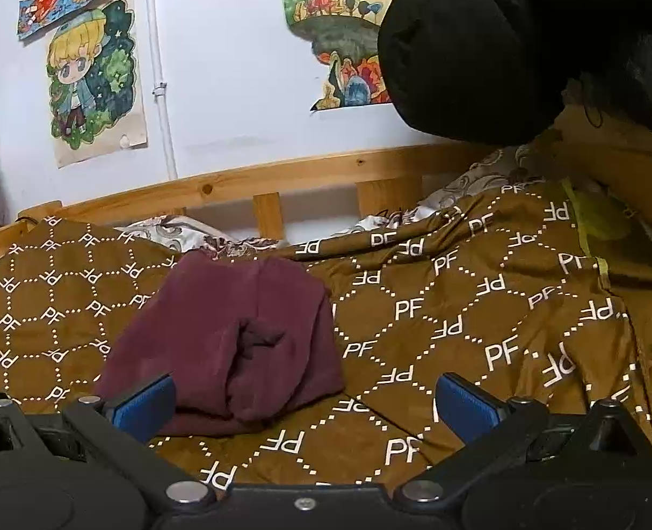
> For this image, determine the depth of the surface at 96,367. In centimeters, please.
Roughly 44.1 centimeters.
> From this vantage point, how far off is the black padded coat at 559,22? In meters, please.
Roughly 0.329 meters.
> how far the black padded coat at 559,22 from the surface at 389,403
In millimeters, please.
Roughly 439 millimeters.
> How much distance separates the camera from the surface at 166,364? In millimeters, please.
Roughly 344 millimeters.
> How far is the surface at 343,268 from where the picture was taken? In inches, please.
Roughly 20.4 inches.
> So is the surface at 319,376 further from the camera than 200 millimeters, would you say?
Yes.
